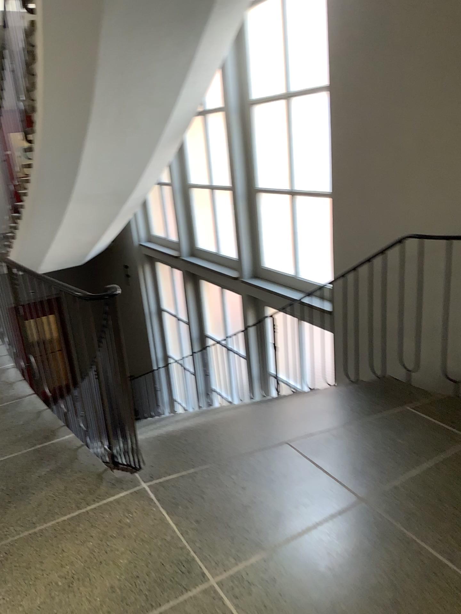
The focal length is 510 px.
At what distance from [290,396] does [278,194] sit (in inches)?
97.2

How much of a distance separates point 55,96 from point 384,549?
3.93 metres

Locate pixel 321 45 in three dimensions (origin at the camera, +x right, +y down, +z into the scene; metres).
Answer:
(0.70, -2.03, 3.99)

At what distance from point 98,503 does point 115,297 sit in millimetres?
937

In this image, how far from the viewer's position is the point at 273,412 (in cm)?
292

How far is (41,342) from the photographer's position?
306 cm

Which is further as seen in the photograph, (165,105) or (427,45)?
(165,105)

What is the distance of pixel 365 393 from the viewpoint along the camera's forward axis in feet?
10.1

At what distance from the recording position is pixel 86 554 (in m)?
2.01

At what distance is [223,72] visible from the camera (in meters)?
4.52

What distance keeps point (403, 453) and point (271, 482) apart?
66 centimetres

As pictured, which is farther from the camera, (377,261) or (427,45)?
(377,261)

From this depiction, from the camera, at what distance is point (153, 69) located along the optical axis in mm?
4055

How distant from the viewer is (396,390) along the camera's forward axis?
10.1ft

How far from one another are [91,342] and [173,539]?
3.54ft

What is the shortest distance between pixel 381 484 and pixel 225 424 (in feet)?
3.01

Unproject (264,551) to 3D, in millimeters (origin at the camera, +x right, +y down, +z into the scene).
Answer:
(124, 934, 1938)

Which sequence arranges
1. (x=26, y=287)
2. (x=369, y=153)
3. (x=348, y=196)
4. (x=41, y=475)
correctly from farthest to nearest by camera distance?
(x=348, y=196) > (x=369, y=153) > (x=26, y=287) > (x=41, y=475)

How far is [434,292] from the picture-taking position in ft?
11.0

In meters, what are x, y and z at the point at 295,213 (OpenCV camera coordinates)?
(0.61, -0.87, 4.86)

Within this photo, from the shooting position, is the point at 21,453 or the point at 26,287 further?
the point at 26,287

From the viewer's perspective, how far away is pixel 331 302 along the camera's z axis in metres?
4.33

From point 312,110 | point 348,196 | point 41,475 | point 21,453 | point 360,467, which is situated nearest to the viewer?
point 360,467
